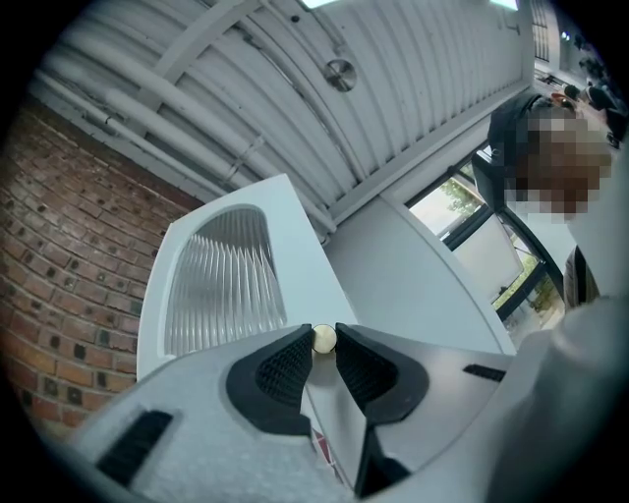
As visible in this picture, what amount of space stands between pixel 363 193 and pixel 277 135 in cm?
97.7

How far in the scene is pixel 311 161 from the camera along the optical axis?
1.21m

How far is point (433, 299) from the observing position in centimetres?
92.0

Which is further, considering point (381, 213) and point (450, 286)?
point (381, 213)

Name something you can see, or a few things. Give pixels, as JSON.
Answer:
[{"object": "ribbed glass panel", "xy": [221, 285]}, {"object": "cabinet door", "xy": [301, 254]}]

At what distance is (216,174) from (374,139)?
139.1 centimetres

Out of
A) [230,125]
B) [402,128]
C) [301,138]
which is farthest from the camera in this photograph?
[402,128]

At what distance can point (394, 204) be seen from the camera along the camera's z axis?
134.7 cm

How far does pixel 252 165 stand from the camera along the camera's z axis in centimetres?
74.1

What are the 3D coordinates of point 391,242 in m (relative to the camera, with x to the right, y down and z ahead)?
(0.647, -0.077, 1.260)

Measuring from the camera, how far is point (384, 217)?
1371 mm

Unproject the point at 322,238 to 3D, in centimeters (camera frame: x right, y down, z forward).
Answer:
(3.1, -12.1, 142.2)

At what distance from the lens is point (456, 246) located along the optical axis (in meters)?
1.13

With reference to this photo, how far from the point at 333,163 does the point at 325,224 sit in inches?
24.05

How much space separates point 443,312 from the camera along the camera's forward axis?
847 millimetres

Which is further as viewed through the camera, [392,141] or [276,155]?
[392,141]

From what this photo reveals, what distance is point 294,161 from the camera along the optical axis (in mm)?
1151

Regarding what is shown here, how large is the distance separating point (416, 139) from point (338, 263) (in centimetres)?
167.1
